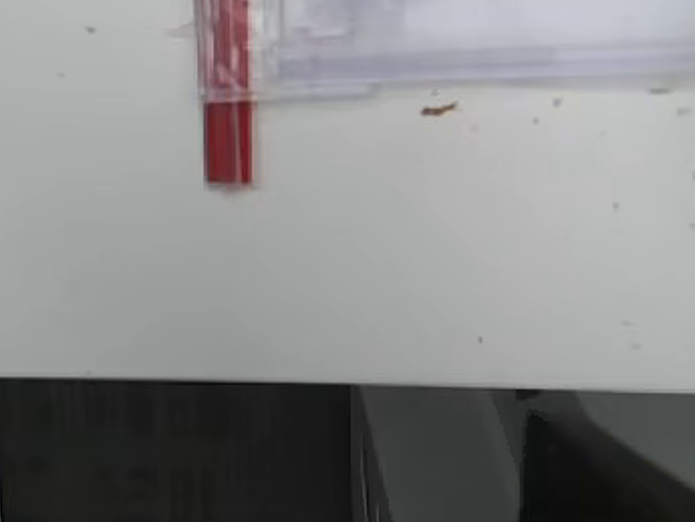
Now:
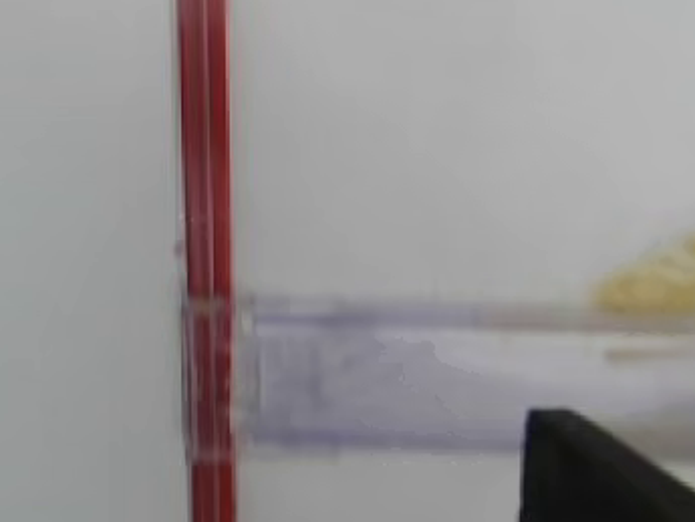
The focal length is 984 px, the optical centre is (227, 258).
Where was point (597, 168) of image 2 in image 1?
out of view
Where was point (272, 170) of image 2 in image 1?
out of view
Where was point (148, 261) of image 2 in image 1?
out of view
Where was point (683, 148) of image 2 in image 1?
out of view
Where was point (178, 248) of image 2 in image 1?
out of view
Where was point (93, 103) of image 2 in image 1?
out of view
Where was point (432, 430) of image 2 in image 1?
out of view
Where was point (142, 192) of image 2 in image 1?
out of view
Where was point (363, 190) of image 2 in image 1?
out of view
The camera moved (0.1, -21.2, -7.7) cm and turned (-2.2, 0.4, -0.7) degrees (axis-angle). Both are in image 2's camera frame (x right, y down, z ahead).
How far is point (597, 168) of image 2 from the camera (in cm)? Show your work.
In image 1: out of view, so can't triangulate
Estimated depth ≈ 21.1 cm
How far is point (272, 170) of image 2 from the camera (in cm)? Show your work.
In image 1: out of view, so can't triangulate
Estimated depth ≈ 21.9 cm
